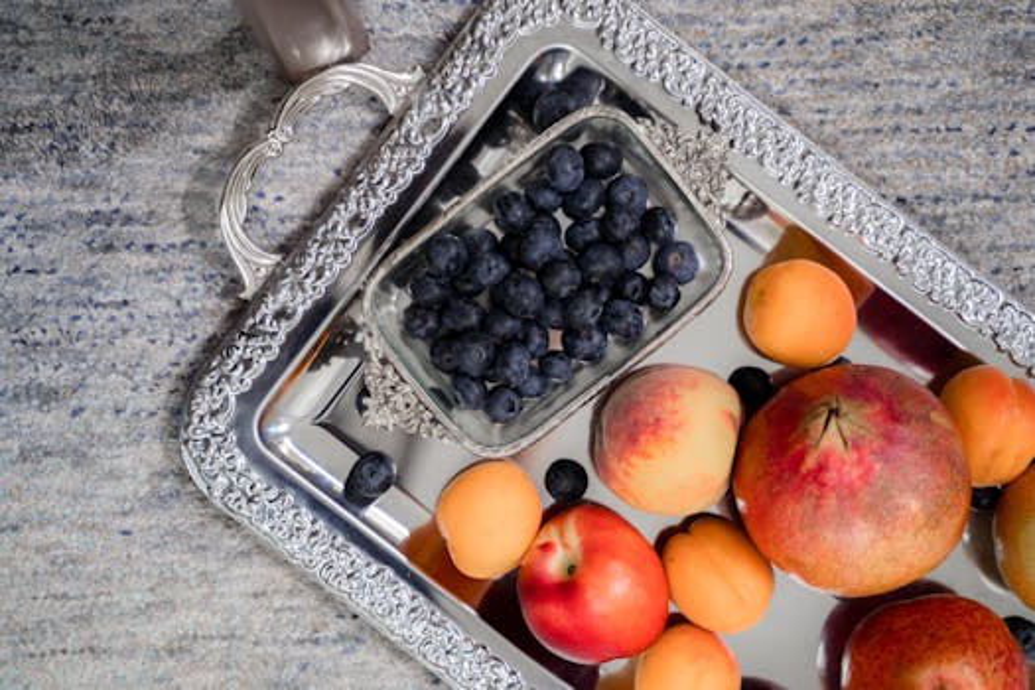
Set the gripper width for the peach located at (667, 438): how wide is it, in centimetres? Answer: 6.2 centimeters
What would you say the width of the orange apricot located at (489, 517) is, in centimetres? Answer: roughly 4.2 centimeters
